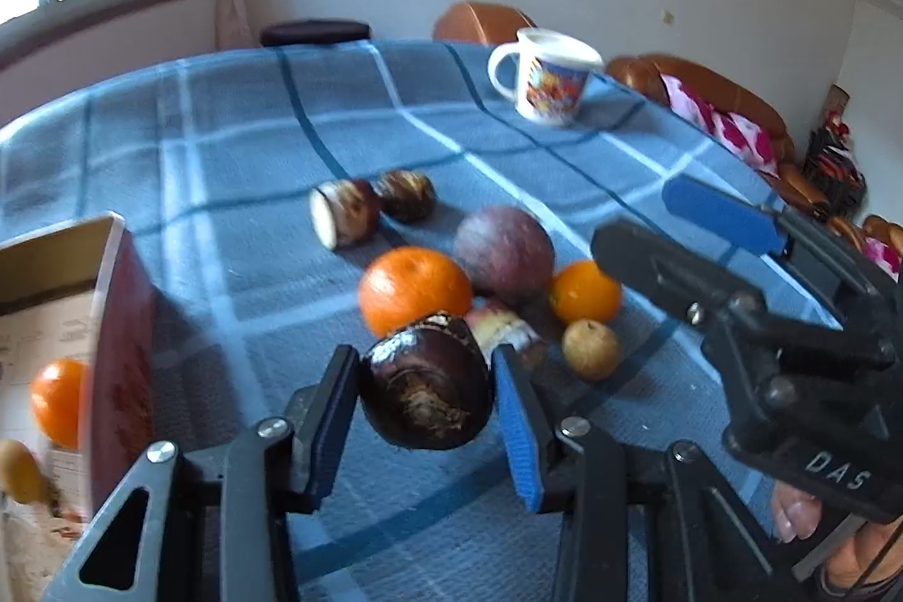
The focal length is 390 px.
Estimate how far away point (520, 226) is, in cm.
17.2
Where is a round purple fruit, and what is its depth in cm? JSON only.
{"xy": [505, 255], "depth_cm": 16.8}
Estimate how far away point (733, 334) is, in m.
0.066
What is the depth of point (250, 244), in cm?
20.1
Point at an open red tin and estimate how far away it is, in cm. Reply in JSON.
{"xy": [119, 330], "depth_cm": 11.3}
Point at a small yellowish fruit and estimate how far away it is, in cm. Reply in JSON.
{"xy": [590, 347], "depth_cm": 15.5}
